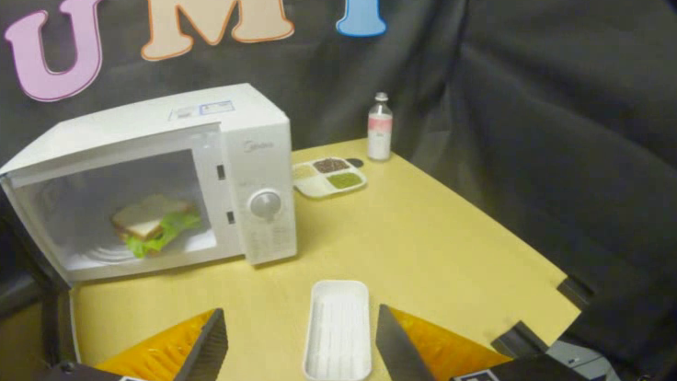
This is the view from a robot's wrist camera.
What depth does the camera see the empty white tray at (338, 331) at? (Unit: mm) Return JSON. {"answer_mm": 319}
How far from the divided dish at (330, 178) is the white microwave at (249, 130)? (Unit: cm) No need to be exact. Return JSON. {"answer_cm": 36}
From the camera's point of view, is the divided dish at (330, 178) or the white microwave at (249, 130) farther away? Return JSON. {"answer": "divided dish"}
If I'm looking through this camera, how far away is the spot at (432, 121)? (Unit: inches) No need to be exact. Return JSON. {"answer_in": 39}
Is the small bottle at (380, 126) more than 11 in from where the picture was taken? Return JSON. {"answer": true}
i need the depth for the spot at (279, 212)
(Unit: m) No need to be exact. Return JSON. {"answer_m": 0.38}
